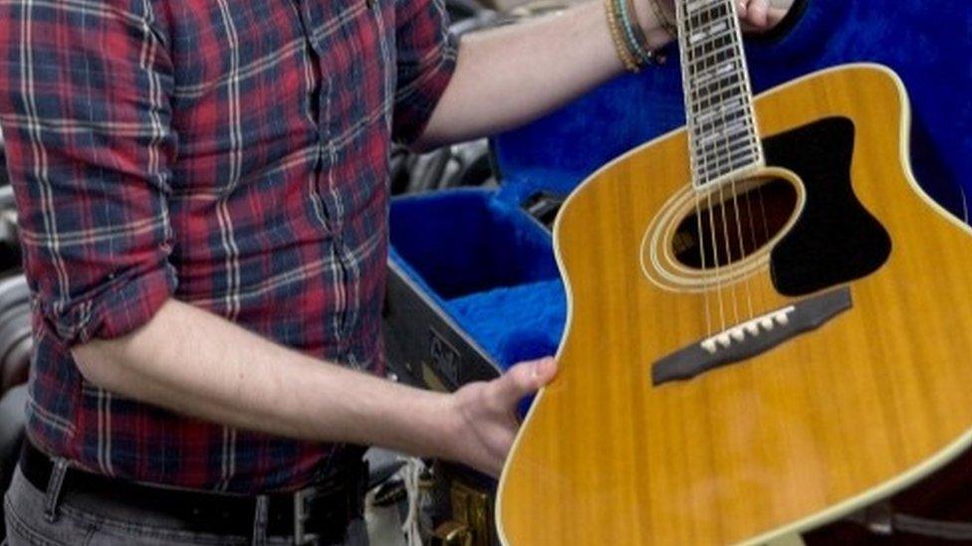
* **the black pickguard depth value (cm):** 176
* **camera proximity the guitar bridge vs the black leather belt:** guitar bridge
* **range delta the jean belt loop at (54, 489) minus the surface at (874, 331) (cm):** 35
